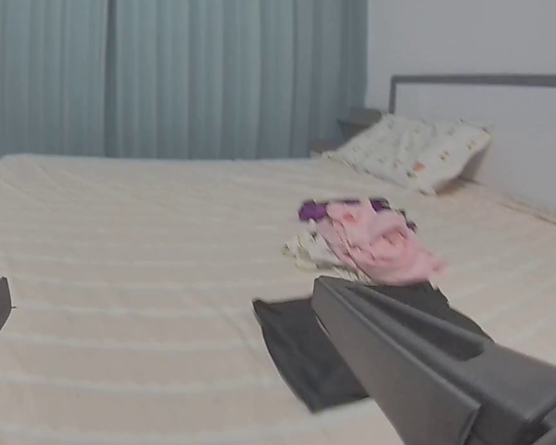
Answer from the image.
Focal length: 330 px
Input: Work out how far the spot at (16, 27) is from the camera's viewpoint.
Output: 1.207 m
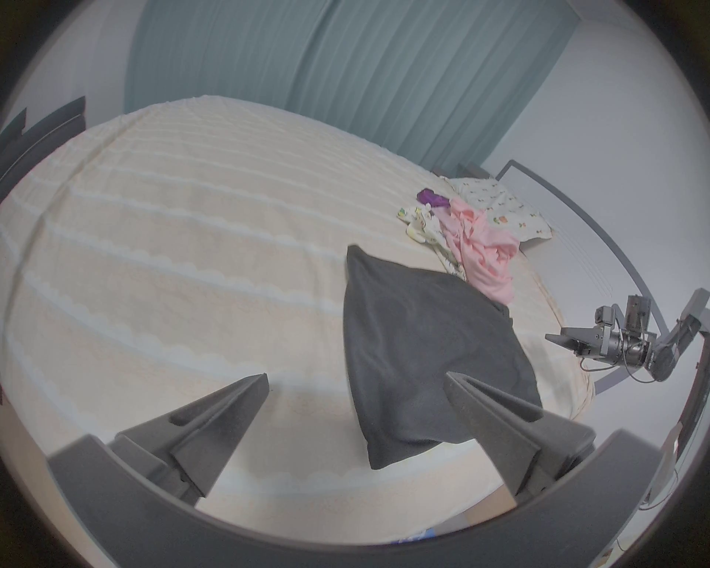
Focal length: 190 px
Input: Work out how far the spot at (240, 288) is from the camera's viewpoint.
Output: 0.163 m
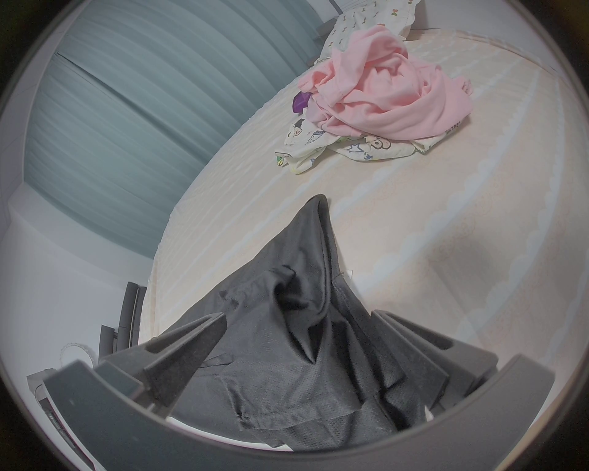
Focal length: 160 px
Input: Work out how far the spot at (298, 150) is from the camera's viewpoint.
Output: 0.205 m
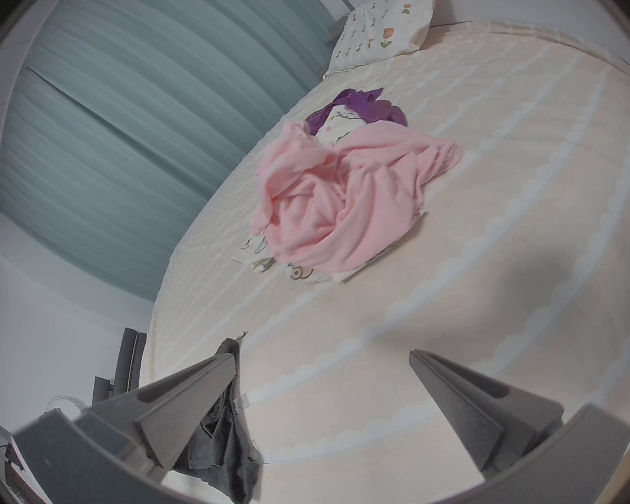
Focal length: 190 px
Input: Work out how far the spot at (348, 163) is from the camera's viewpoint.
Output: 0.192 m
